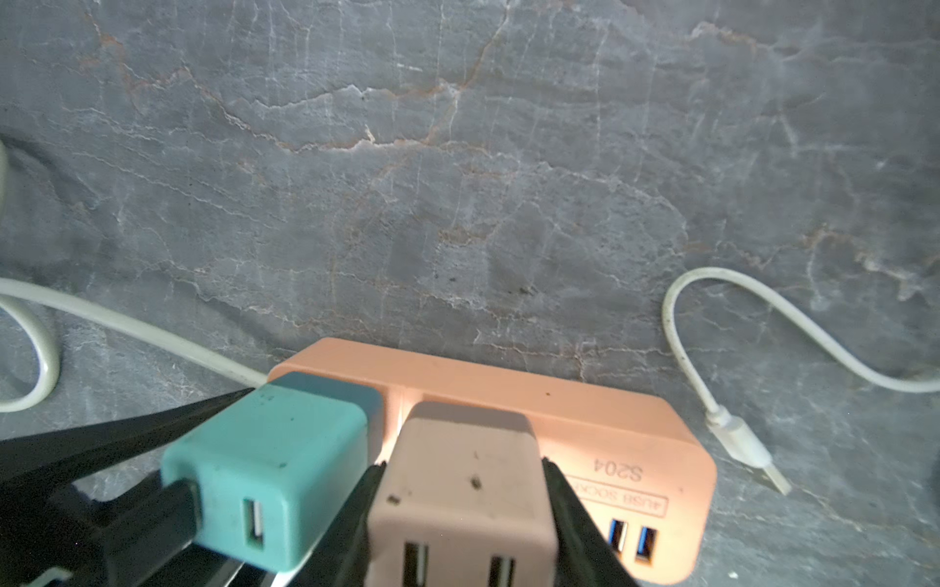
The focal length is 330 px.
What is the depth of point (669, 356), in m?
0.129
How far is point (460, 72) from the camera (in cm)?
13.4
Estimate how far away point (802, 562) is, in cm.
12.7
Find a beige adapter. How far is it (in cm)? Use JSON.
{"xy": [461, 522], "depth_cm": 6.3}
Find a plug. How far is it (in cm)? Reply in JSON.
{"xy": [729, 429], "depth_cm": 11.7}
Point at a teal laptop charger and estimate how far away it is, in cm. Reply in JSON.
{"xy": [275, 459], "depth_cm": 8.2}
